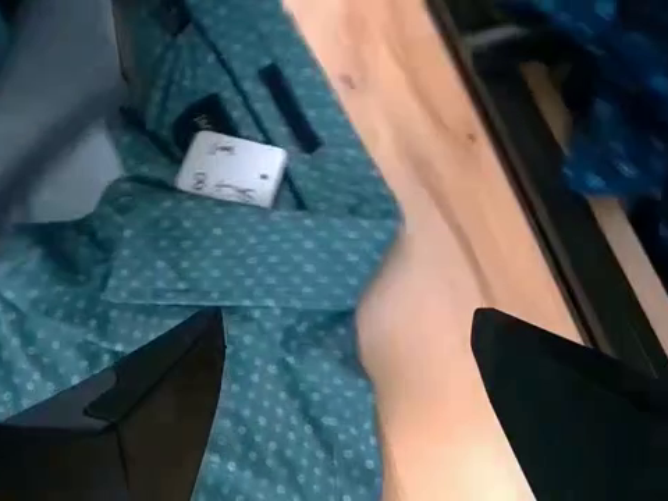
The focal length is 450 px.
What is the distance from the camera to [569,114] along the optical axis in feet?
0.730

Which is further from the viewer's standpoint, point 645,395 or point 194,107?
point 194,107

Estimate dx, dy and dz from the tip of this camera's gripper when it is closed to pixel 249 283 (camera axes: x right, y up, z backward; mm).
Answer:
(-44, 3, -99)

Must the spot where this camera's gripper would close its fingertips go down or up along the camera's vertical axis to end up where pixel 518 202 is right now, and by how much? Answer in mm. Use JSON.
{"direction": "up", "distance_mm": 42}

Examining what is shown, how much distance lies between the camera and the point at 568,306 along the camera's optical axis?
0.209 metres

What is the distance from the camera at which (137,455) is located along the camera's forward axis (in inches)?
2.37

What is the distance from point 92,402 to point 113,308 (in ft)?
0.546

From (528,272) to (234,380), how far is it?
145mm

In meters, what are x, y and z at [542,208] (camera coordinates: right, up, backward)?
(0.097, 0.020, -0.215)

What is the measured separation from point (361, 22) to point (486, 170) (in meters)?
0.109

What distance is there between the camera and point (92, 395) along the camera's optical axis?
0.199 feet

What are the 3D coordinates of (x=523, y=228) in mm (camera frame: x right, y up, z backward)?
(90, 10, -219)

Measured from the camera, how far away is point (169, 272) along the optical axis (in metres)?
0.209

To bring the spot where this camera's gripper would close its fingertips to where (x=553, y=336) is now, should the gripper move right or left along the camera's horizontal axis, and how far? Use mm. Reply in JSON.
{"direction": "right", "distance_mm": 38}

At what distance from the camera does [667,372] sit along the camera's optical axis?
0.194 metres

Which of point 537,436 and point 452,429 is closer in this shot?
point 537,436

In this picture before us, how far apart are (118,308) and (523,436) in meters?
0.184

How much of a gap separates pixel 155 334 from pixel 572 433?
0.178 metres

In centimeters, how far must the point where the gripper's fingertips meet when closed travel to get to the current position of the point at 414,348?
10.7

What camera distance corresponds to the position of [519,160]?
22.1 centimetres

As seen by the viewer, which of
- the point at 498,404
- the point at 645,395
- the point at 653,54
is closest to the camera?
the point at 645,395

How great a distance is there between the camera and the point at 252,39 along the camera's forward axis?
250mm

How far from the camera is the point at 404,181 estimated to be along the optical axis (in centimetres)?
22.8

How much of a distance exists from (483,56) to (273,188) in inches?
4.77

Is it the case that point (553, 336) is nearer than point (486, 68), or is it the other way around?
point (553, 336)

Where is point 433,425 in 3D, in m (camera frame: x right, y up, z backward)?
(0.044, -0.077, -0.200)

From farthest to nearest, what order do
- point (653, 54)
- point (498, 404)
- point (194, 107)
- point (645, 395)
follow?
point (194, 107) → point (653, 54) → point (498, 404) → point (645, 395)
